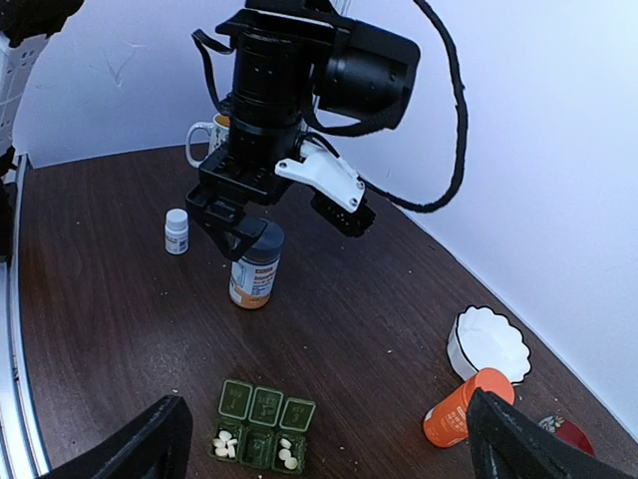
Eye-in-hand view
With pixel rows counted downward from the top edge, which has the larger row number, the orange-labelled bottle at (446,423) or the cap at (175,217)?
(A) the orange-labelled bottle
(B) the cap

A

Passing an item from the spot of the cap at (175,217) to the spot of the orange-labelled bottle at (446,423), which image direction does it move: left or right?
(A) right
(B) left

A

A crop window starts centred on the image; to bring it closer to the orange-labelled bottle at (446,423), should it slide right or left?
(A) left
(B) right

B

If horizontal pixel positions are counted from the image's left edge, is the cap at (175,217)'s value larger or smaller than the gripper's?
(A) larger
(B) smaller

B

